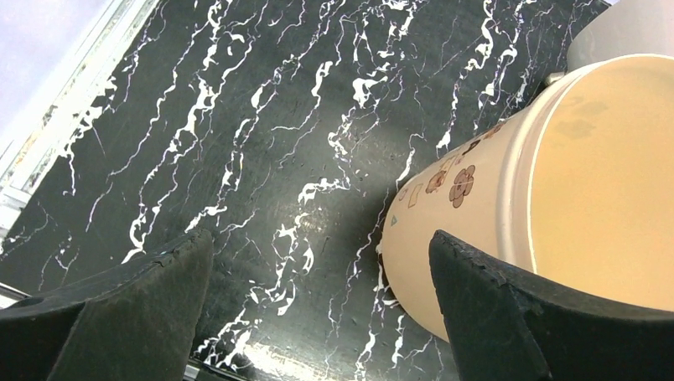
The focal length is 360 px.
How far back from the lens is point (39, 60)? A rough figure will do. Tell me briefly. -> 14 inches, roughly.
Range to point (215, 67)? A rough figure will do. Tell me briefly. -> Looks like 16 inches.
With point (23, 279) as zero, what's the depth of point (452, 59)? A rough figure will do. Tell me briefly. -> Around 7 inches, I think.
